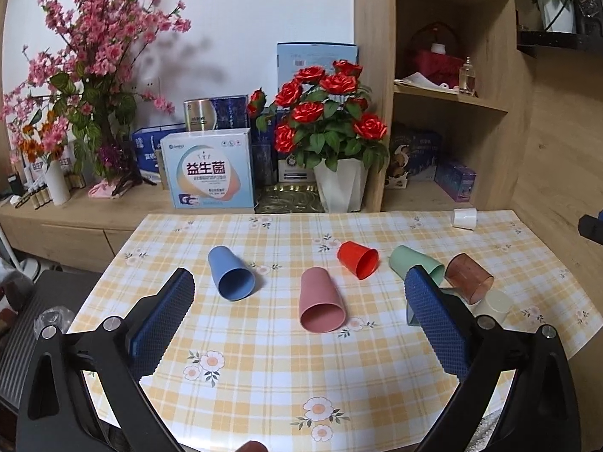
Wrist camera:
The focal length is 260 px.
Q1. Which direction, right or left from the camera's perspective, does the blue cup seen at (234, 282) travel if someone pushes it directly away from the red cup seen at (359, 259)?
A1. left

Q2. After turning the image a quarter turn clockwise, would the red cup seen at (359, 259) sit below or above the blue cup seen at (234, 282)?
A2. below

